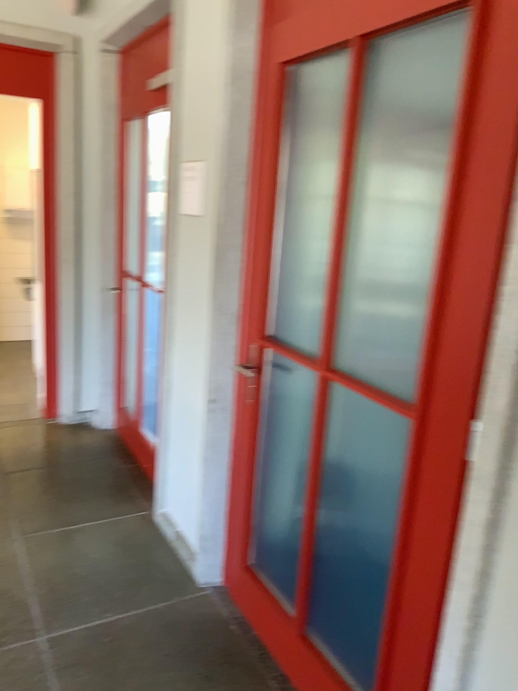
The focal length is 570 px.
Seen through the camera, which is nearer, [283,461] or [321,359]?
[321,359]

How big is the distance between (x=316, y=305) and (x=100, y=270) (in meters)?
2.14

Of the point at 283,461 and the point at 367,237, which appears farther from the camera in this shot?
the point at 283,461

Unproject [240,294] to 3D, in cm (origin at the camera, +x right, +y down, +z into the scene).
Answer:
(-6, -16, 208)

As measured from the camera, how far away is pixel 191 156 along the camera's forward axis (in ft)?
7.79

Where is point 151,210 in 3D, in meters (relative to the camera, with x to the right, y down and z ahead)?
(-0.64, -0.76, 3.43)

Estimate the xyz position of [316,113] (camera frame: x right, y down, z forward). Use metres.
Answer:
(0.21, -0.81, 2.07)

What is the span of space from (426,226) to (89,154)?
2.89 m

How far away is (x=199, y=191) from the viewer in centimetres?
233

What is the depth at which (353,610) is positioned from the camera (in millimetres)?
1647

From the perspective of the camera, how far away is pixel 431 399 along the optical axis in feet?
4.23

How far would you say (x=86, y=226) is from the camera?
377 cm

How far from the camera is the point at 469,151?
1.15 meters

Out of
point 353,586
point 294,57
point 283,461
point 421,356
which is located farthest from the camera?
point 283,461

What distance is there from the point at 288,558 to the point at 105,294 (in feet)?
7.24

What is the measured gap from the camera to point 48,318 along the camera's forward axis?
3869mm

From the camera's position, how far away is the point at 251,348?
81.5 inches

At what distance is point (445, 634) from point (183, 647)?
1171 millimetres

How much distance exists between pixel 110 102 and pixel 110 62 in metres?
0.23

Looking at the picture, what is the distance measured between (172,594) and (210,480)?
1.55 feet

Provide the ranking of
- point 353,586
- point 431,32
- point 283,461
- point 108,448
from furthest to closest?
1. point 108,448
2. point 283,461
3. point 353,586
4. point 431,32

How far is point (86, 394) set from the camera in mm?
4070

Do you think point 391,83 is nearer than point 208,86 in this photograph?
No
